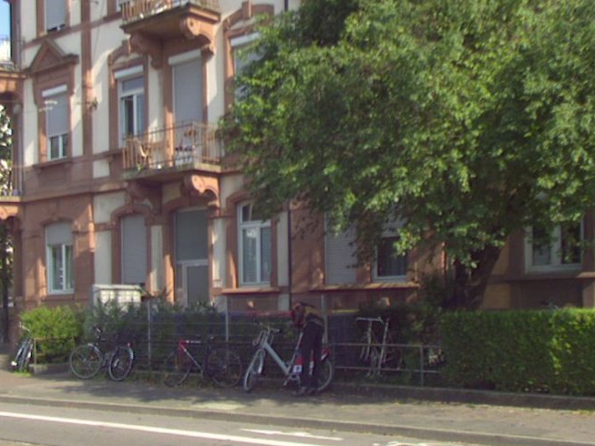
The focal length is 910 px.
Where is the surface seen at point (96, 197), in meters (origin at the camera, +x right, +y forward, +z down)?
(-5.50, 24.50, -0.72)

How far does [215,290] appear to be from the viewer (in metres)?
21.8

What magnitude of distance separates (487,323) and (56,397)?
7.16m

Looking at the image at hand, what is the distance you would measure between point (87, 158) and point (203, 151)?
422 cm

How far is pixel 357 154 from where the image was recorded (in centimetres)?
1344

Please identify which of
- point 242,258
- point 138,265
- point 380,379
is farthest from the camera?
point 138,265

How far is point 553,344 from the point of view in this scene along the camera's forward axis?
12.0 m

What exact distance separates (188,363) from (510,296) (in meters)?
6.20

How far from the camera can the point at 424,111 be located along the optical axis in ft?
37.2

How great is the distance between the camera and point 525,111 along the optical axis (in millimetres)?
11630

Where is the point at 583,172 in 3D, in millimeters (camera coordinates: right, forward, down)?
(3239, 11270, -537)

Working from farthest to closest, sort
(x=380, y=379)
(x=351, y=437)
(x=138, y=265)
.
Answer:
(x=138, y=265) > (x=380, y=379) > (x=351, y=437)

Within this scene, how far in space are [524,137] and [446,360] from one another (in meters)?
4.22

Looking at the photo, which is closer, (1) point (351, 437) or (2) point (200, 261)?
(1) point (351, 437)

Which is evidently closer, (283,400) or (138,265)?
(283,400)

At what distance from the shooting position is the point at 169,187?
2299cm

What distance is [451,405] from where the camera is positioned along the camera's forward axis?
41.9 ft

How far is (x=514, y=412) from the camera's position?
39.3ft

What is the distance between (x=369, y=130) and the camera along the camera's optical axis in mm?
12285

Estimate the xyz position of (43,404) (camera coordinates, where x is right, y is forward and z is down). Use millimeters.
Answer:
(-4120, 14213, 2859)

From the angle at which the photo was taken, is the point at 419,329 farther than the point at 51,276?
No

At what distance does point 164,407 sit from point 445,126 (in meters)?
5.40

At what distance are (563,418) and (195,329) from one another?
7.00 metres
